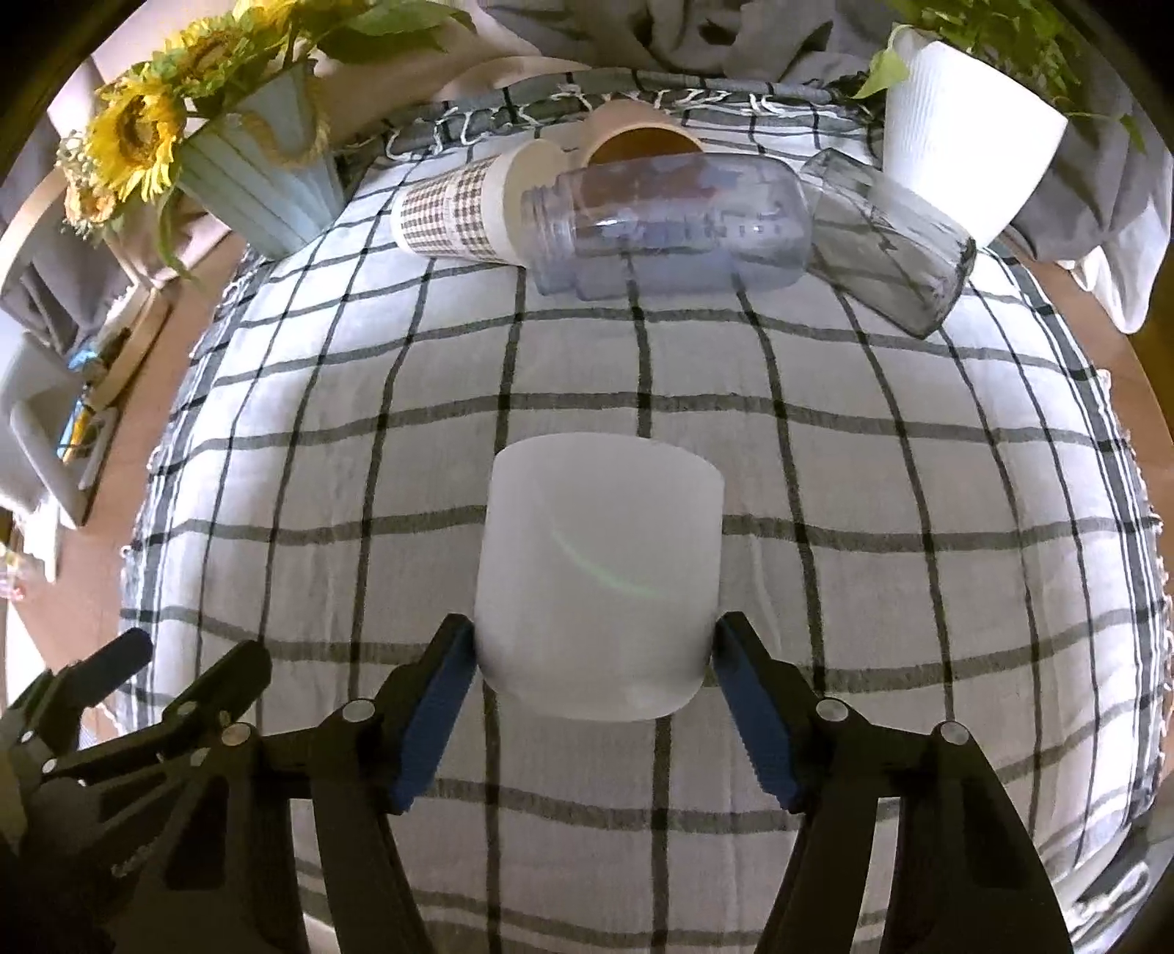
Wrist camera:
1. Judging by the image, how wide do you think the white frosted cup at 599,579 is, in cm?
~6 centimeters
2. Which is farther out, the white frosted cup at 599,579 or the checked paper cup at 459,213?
The checked paper cup
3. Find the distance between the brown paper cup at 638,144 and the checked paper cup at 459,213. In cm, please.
~10 centimeters
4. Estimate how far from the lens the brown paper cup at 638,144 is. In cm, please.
~17 centimeters
